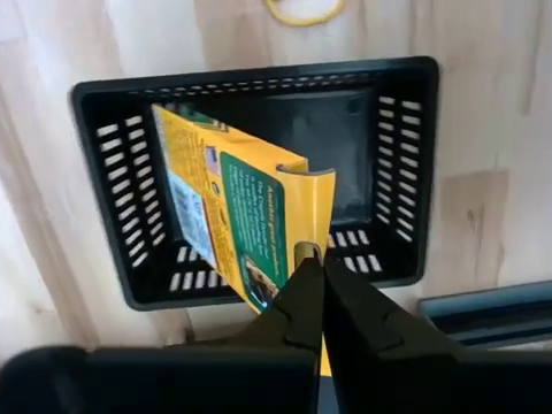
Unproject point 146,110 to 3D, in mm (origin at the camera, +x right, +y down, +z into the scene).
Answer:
(-67, -50, 196)

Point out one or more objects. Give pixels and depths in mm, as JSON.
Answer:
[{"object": "black basket", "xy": [114, 183], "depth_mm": 178}]

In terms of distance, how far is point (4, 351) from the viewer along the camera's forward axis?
263mm

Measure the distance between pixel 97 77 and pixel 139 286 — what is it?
114 mm

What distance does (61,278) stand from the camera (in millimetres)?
245

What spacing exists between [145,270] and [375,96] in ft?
0.517

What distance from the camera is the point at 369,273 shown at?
7.98 inches

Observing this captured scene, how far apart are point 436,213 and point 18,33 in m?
0.258

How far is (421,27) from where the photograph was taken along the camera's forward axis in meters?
0.199

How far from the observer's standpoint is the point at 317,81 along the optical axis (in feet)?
0.565

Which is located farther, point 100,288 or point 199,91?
point 100,288

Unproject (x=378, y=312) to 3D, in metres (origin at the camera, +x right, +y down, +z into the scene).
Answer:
(0.020, 0.020, 0.070)

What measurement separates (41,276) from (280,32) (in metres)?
0.211

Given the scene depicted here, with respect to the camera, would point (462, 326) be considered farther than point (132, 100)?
Yes

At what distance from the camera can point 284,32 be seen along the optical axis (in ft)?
0.648

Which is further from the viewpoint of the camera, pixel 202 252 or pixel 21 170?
pixel 21 170

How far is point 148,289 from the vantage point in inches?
7.76

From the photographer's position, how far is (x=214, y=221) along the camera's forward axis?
167 millimetres
